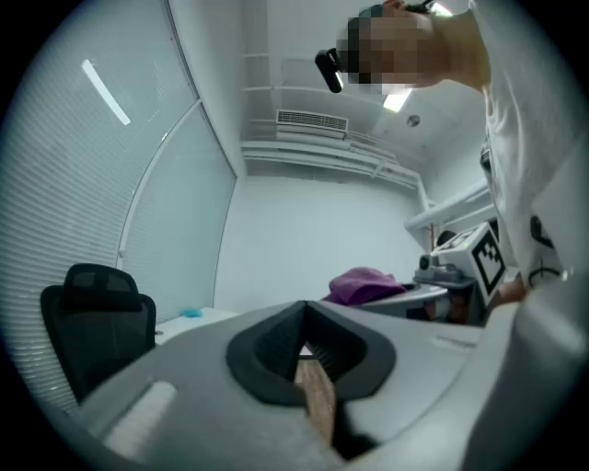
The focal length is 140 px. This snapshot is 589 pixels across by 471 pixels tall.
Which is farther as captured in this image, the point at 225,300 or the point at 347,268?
the point at 347,268

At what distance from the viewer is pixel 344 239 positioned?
1897mm

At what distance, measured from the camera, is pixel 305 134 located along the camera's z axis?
1.638 m

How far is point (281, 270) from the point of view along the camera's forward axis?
5.496 ft

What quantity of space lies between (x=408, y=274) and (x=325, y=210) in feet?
5.478

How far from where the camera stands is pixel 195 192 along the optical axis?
101.5cm

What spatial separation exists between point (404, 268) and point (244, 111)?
10.917 feet

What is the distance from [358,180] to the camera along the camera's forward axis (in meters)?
2.307

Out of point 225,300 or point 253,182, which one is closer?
point 225,300

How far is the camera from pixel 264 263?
5.520ft

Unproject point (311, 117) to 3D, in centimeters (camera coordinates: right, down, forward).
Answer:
(17.8, -144.7, 140.2)

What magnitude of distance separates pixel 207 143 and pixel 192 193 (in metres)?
0.512

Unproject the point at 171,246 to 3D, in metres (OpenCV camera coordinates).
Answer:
(-0.908, 0.089, 0.804)

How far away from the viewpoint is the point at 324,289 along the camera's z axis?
1648 millimetres

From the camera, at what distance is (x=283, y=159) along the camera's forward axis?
193.9cm

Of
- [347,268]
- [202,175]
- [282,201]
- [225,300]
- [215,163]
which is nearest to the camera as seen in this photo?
[202,175]

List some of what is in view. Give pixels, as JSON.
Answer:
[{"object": "chair", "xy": [97, 322]}]

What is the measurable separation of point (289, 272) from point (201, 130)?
1.746m
